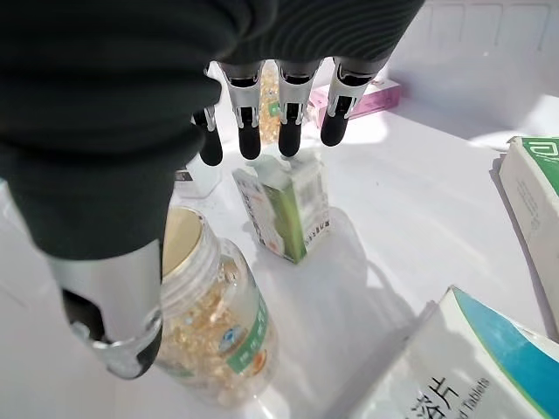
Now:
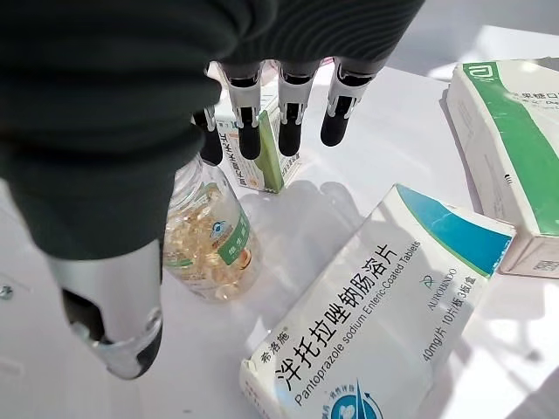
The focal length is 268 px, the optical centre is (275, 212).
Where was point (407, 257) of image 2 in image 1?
[472, 401]
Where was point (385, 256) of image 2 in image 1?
[443, 395]
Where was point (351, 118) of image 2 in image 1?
[388, 183]
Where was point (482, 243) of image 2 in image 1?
out of view
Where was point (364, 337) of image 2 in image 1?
out of view
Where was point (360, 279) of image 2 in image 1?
out of view
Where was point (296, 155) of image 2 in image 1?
[326, 222]
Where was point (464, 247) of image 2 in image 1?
[549, 398]
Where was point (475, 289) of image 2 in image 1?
out of view
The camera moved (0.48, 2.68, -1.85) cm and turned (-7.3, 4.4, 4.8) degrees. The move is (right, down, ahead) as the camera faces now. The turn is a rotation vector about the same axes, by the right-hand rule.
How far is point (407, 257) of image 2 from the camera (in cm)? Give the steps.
Same point in image 1: (472, 401)
Lens distortion: small
Without the rotation = (472, 401) rotated by (7.3, -4.4, -4.8) degrees = (442, 332)
Parallax in y = 332 − 257 = 75 px
Pixels from centre = 332 − 212 = 120 px
Depth = (focal length × move down − pixels from centre × move ahead) ÷ parallax = (268 × 2.68 − 120 × (-1.85)) ÷ 75 = (718.24 − (-222)) ÷ 75 = 940.24 ÷ 75 = 12.5 cm
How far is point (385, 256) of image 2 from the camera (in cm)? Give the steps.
Same point in image 1: (443, 395)
Lens distortion: small
Without the rotation = (443, 395) rotated by (7.3, -4.4, -4.8) degrees = (417, 330)
Parallax in y = 330 − 256 = 74 px
Pixels from centre = 330 − 212 = 118 px
Depth = (focal length × move down − pixels from centre × move ahead) ÷ parallax = (268 × 2.68 − 118 × (-1.85)) ÷ 74 = (718.24 − (-218.3)) ÷ 74 = 936.54 ÷ 74 = 12.7 cm
